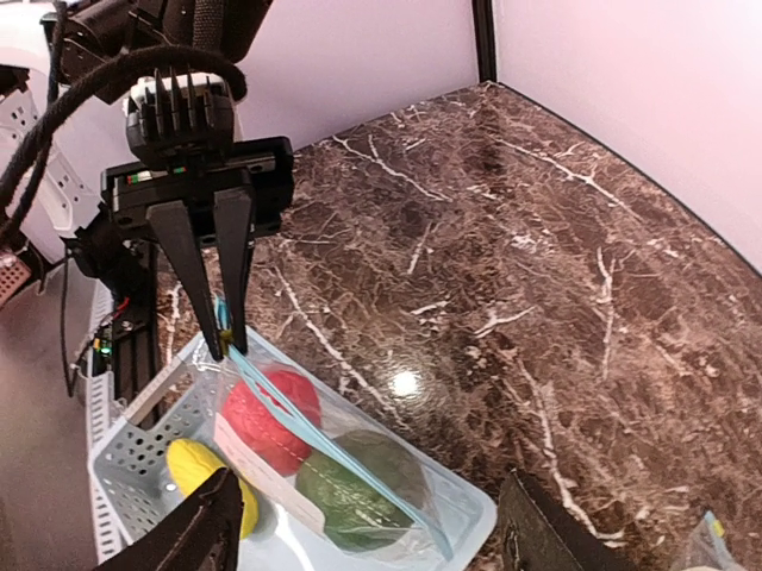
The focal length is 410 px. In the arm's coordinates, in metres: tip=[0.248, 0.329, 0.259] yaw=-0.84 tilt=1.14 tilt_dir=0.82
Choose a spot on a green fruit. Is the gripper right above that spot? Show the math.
Green fruit: at (363, 522)
Spot straight below the gripper: (408, 527)
Offset right in the picture ≈ -0.021 m
Offset up in the picture ≈ 0.002 m
Picture right, in the arm's axes = (cos(yaw), sin(yaw)) = (cos(-0.84), sin(-0.84)) = (0.667, -0.745)
Picture up, in the arm's axes = (-sin(yaw), cos(yaw)) = (0.745, 0.667)
Move = offset right × picture right + offset up × picture up = -0.021 × (0.667, -0.745) + 0.002 × (0.745, 0.667) = (-0.013, 0.017) m
Target = tip + move = (0.248, 0.329) + (-0.013, 0.017) = (0.235, 0.346) m
Distance to move = √((-0.013)² + 0.017²) = 0.021 m
Lined up (within 0.02 m)? 0.021 ≥ 0.02, so no
